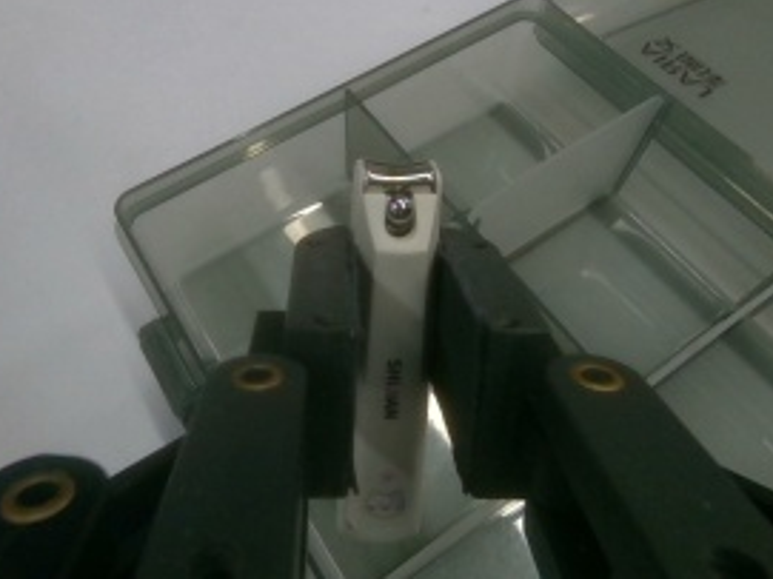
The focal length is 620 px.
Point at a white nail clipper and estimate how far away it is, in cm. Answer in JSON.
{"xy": [395, 189], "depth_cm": 8.3}
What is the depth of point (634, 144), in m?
0.161
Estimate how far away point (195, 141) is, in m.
0.203
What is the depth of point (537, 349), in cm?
7.0
